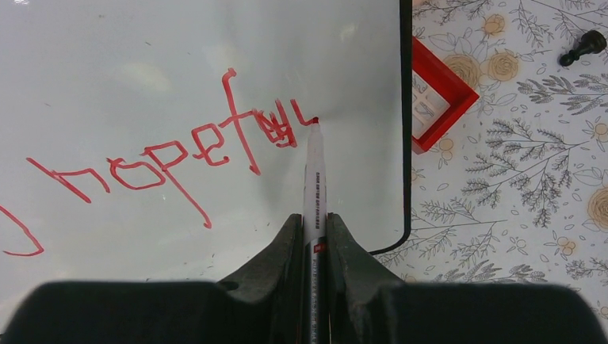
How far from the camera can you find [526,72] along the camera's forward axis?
306 millimetres

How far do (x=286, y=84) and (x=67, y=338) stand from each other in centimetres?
15.1

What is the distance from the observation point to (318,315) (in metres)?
0.096

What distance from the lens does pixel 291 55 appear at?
159 mm

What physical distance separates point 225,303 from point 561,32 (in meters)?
0.387

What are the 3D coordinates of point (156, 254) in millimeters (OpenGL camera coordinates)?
(-109, -61, -255)

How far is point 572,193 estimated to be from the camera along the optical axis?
0.981 feet

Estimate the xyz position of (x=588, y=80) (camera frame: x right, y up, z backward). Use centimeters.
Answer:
(25.8, 8.3, -30.0)

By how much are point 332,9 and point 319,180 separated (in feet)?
0.239

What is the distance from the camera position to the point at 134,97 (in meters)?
0.167

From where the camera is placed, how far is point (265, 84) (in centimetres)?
16.8

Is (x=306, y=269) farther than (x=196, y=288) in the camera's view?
Yes

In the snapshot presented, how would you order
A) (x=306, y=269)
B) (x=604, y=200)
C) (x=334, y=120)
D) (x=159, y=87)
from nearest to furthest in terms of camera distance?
(x=306, y=269) → (x=159, y=87) → (x=334, y=120) → (x=604, y=200)

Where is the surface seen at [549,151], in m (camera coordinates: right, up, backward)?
(0.224, 0.018, -0.302)

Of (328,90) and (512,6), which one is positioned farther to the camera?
(512,6)

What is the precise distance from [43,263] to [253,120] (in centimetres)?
19.8

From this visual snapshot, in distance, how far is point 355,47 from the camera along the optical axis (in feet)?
0.522

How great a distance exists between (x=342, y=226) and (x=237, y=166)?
9.7cm

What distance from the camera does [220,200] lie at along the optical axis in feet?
0.730

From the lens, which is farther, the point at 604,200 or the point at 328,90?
the point at 604,200

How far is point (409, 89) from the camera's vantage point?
0.585 feet

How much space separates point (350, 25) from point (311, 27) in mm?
17

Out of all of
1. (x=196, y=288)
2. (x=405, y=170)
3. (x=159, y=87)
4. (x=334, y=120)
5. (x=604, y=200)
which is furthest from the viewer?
(x=604, y=200)
